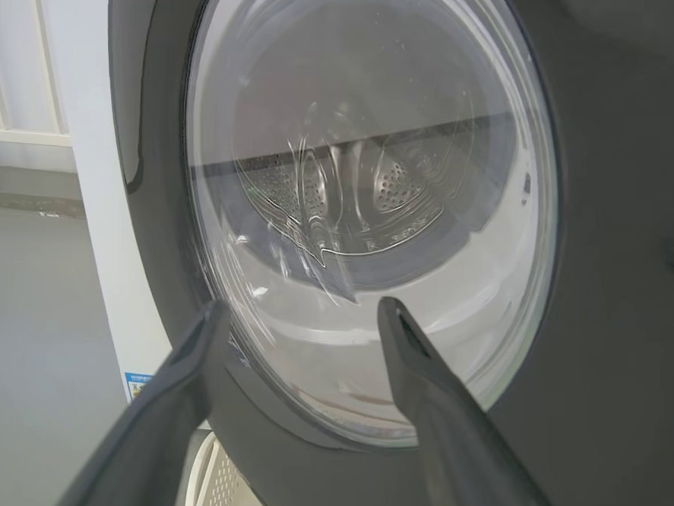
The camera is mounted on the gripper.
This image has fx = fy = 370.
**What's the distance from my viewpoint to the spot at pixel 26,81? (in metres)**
It's roughly 0.920 m from the lens.

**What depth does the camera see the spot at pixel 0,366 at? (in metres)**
I'd estimate 0.613 m.

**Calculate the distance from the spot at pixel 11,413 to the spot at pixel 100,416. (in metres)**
~0.140 m

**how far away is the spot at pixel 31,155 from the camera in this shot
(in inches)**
Maybe 42.0 in.

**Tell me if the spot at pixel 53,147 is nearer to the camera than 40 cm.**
No

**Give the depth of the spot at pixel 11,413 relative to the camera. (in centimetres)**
Maybe 54.5 cm.

